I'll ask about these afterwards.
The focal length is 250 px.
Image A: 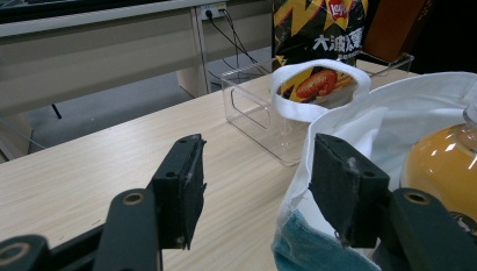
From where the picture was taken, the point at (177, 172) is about 7 centimetres away.
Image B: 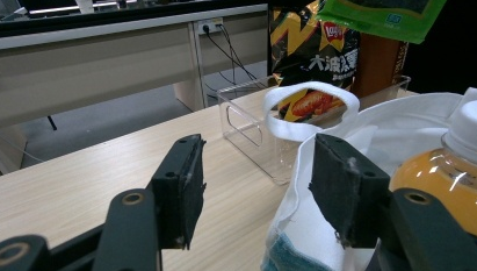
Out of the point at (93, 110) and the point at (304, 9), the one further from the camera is the point at (93, 110).
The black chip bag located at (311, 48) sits 34 centimetres from the camera.
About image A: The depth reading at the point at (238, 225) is 25 centimetres.
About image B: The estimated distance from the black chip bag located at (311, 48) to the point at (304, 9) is 5 centimetres.
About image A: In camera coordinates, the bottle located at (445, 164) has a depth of 11 centimetres.
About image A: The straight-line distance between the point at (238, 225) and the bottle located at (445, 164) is 18 centimetres.
